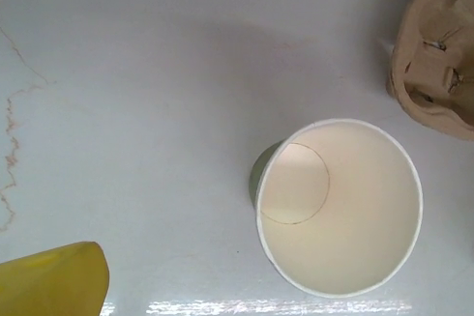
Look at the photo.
gripper advance to level with the lidless cup at (x=340, y=207): 149mm.
the lidless cup at (x=340, y=207) left-right relation to gripper: Right.
